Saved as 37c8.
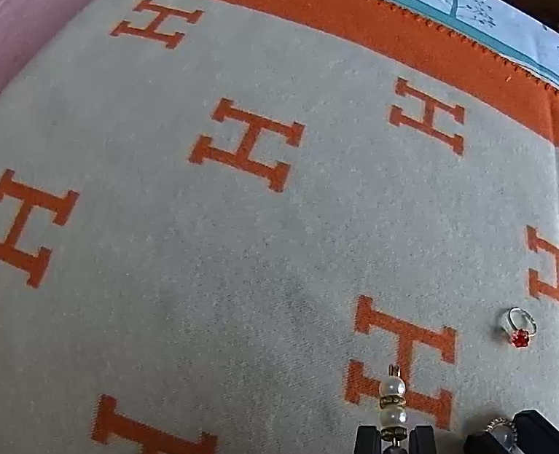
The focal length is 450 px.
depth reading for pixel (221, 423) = 146 mm
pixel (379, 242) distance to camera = 194 mm
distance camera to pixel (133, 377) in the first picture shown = 150 mm
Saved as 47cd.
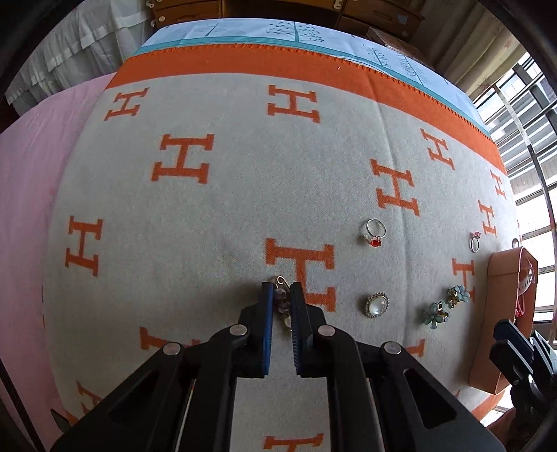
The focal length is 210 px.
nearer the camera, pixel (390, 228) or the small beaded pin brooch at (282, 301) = the small beaded pin brooch at (282, 301)
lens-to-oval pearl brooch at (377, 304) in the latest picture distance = 134 mm
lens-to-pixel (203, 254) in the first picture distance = 179 mm
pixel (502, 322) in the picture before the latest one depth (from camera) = 183 mm
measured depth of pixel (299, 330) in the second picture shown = 82 mm
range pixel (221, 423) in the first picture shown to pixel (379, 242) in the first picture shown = 102 mm
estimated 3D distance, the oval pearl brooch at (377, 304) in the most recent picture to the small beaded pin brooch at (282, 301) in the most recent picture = 69 mm
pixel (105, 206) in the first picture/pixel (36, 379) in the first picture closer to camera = pixel (36, 379) in the first picture
